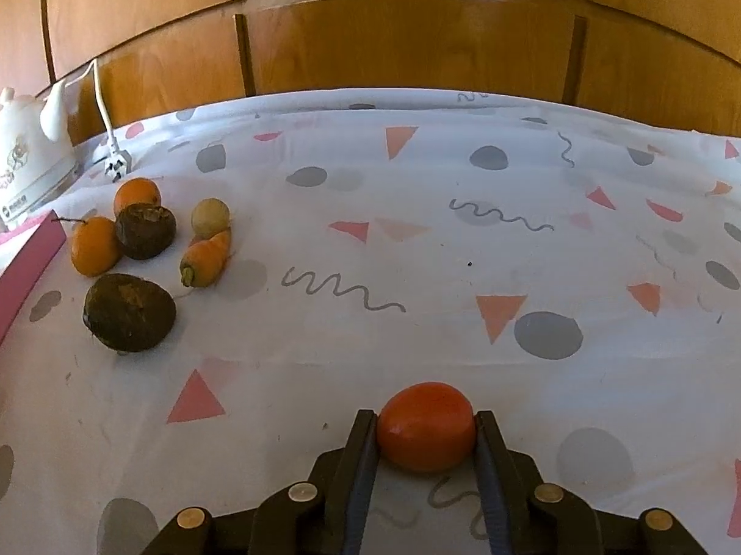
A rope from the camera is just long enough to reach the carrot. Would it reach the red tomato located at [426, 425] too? yes
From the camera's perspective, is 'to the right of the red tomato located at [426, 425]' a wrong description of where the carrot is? yes
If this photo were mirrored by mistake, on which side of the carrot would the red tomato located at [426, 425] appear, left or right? left
